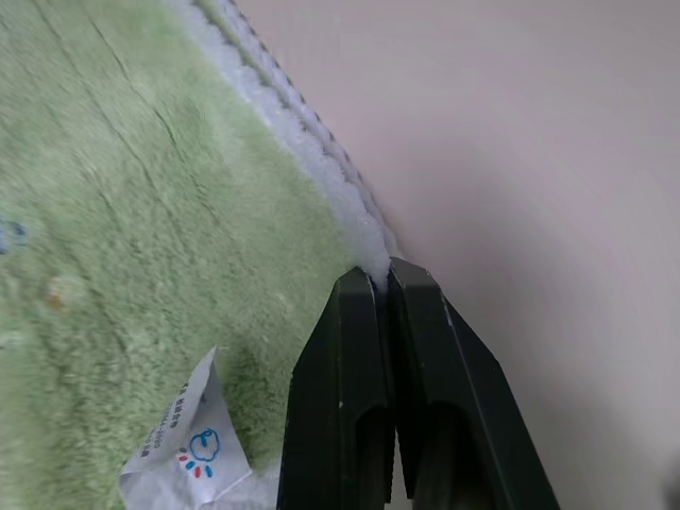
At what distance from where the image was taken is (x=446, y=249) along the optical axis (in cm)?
13.3

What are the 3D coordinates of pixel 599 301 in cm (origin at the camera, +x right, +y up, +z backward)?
(8.9, -1.6, -14.0)

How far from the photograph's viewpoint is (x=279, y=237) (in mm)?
107

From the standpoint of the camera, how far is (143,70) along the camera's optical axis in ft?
0.40

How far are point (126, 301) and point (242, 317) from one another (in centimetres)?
3.1

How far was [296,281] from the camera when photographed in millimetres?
104

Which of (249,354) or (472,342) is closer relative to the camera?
(472,342)

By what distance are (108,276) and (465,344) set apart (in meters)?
0.09

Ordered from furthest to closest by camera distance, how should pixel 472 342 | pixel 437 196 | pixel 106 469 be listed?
1. pixel 437 196
2. pixel 106 469
3. pixel 472 342

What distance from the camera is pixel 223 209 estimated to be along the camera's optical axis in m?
0.11

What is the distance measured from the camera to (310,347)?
0.07 m

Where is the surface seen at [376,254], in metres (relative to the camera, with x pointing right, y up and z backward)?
(0.010, 0.000, -0.098)

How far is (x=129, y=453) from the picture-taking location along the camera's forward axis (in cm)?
10.3

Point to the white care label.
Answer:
[189,452]

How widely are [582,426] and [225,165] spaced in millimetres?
127

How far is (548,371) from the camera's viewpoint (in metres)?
0.13

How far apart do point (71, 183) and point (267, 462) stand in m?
0.09

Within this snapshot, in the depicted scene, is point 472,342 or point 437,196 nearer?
point 472,342
